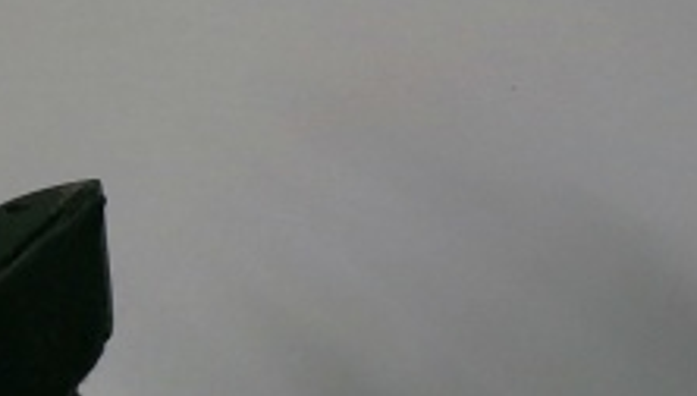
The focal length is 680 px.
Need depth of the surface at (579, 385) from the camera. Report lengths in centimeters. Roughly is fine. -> 16cm
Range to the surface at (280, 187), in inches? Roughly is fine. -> 8in
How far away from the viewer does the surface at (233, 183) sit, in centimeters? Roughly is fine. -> 20cm
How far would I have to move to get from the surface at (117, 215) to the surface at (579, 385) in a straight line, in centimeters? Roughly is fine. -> 13cm
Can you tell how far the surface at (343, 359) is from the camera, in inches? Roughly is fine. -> 7in
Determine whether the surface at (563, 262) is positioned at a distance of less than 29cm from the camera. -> Yes
